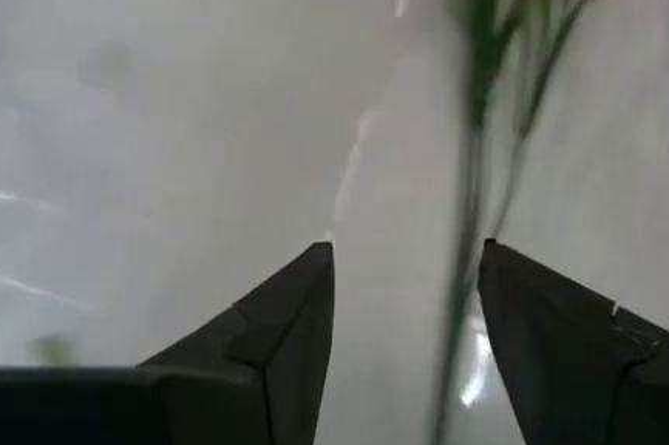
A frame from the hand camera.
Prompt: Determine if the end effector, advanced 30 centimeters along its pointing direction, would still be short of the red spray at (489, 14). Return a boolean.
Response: False

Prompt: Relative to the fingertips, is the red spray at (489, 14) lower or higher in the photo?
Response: Higher.

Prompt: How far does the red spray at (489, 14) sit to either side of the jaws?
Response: Right by 5.6 centimeters.

